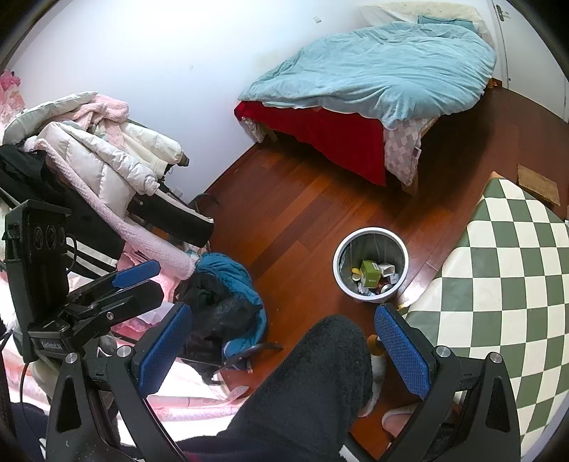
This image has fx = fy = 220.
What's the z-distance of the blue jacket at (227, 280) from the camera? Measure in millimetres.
I'd estimate 980 millimetres.
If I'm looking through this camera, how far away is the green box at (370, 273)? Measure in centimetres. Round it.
Looks like 73 centimetres.
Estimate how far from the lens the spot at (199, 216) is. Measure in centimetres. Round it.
It's 105 centimetres away.
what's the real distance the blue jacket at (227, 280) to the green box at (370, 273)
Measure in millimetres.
The distance is about 618 millimetres.
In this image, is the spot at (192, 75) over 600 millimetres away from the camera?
yes
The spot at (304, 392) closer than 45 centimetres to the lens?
yes
